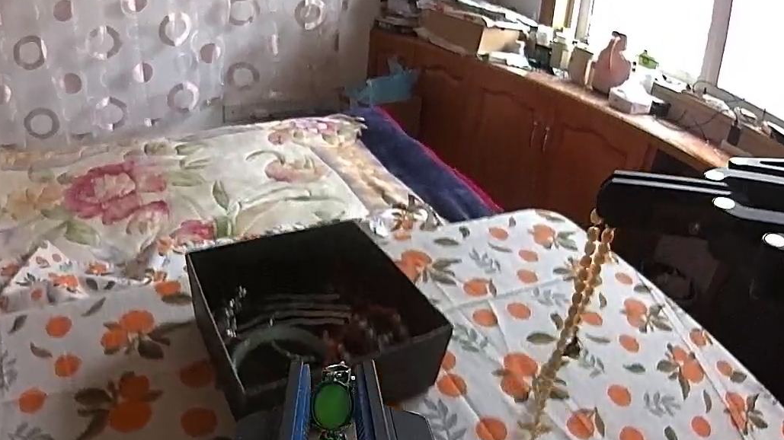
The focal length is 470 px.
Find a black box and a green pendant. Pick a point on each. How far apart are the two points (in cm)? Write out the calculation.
Black box: pixel (310, 260), depth ≈ 34.5 cm
Green pendant: pixel (331, 401), depth ≈ 11.2 cm
Gap across the image ≈ 3.7 cm
Depth gap = 34.5 − 11.2 = 23.3 cm
Distance = √(gap across the image² + depth gap²) = √(3.7² + 23.3²) = 23.6 cm
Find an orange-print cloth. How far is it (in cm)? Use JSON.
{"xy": [14, 412], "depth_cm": 24.3}
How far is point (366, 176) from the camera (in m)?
1.201
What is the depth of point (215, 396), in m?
0.280
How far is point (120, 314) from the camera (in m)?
0.329
